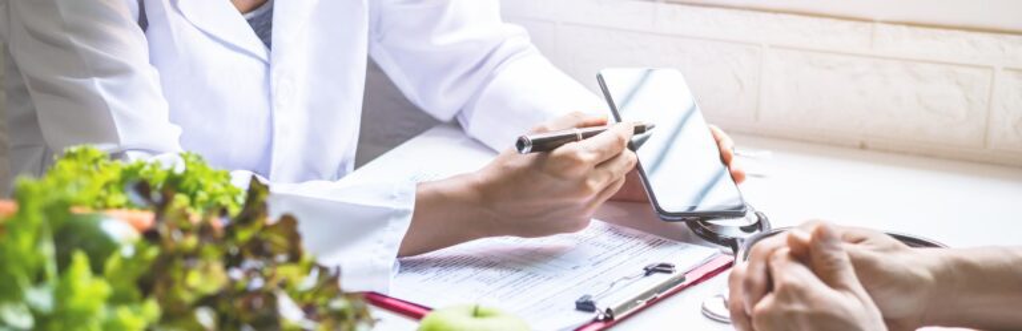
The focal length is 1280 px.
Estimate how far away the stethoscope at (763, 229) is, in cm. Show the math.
Edge pixels: (710, 297), (945, 247)
Physical size ≈ 25.3 cm
Size in pixels = √((945 - 710)² + (297 - 247)²) = 240 px
Depth = focal length · physical size / size in pixels = 1280 · 25.3 / 240 = 134.9 cm
